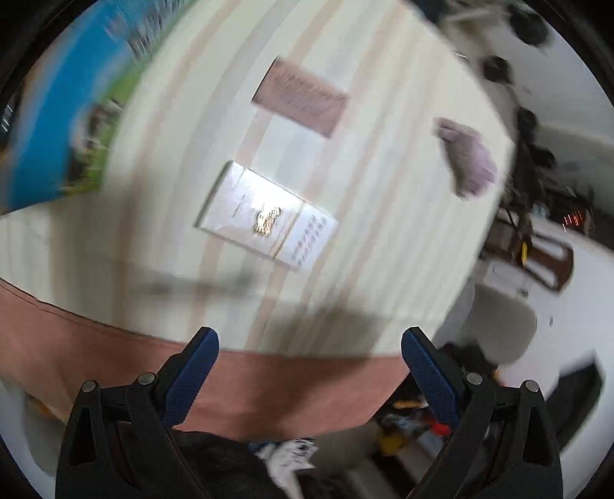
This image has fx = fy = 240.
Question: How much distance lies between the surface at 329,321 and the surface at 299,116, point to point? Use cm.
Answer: roughly 16.7 cm

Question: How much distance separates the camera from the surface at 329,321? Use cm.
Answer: Looks like 20.8 cm.

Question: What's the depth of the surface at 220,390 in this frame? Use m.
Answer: Approximately 0.190 m.

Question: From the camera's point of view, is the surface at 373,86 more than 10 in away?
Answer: no

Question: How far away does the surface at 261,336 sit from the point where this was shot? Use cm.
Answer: That's 18.3 cm.

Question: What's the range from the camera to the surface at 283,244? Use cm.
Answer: About 15.9 cm.

